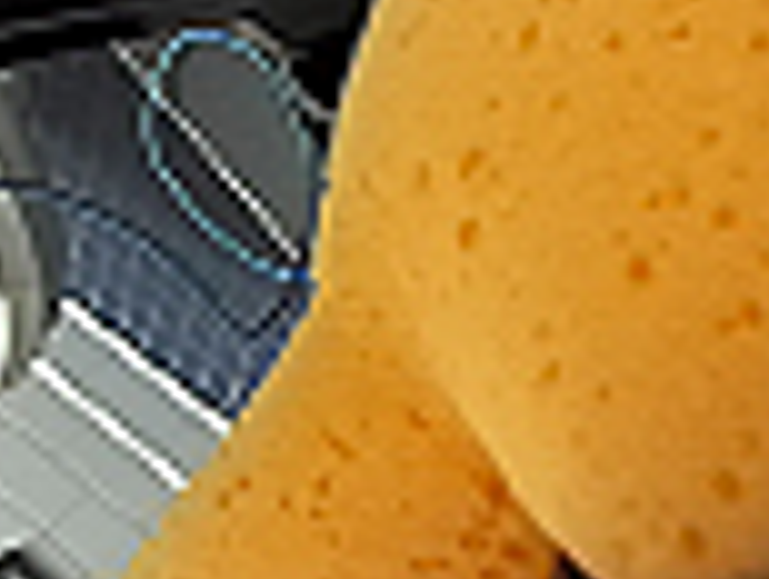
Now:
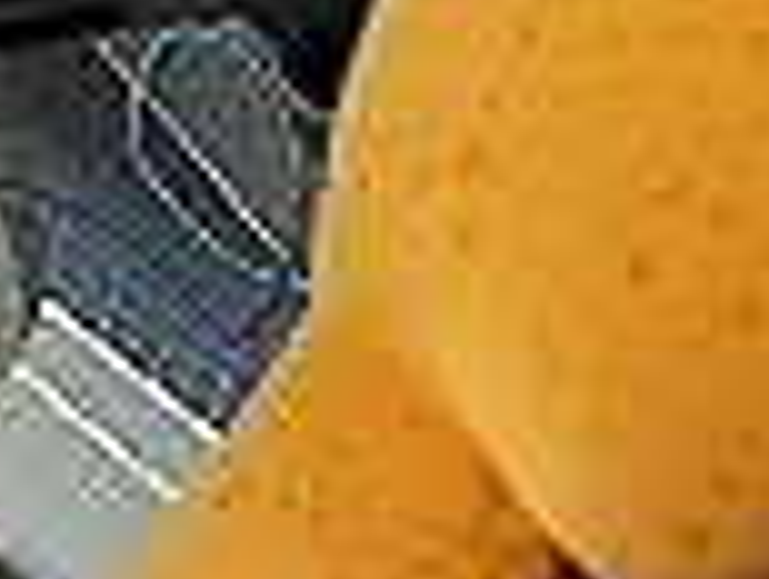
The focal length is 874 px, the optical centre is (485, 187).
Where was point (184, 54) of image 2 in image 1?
[200, 56]
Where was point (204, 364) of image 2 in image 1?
[219, 359]
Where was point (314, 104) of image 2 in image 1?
[320, 104]
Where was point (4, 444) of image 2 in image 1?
[22, 436]
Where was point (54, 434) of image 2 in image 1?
[70, 426]
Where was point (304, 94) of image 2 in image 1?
[312, 95]
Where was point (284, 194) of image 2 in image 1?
[294, 192]
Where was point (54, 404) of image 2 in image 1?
[73, 399]
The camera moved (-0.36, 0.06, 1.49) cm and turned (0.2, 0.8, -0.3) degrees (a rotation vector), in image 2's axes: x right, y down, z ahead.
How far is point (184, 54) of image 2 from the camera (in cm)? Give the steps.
Match in image 1: (200, 56)
Lens distortion: small
Without the rotation = (200, 56) rotated by (-0.2, -0.8, 0.3) degrees = (187, 57)
Shift in x = 187 - 184 = 3 px, too small to triangulate
Depth by eye ≈ 57.4 cm
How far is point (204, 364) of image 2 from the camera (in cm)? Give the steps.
Match in image 1: (219, 359)
Lens distortion: small
Without the rotation = (219, 359) rotated by (-0.2, -0.8, 0.3) degrees = (205, 361)
Shift in y = 361 - 364 = -3 px, too small to triangulate
Depth by eye ≈ 113.5 cm
